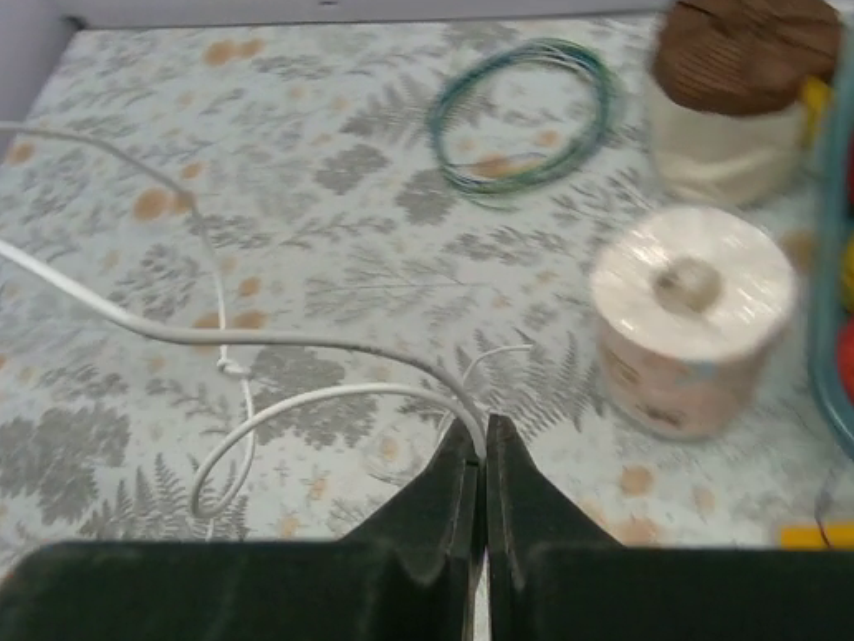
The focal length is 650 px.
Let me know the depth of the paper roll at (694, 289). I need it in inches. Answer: 14.6 in
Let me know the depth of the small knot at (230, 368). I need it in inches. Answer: 21.5 in
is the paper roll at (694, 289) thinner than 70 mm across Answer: No
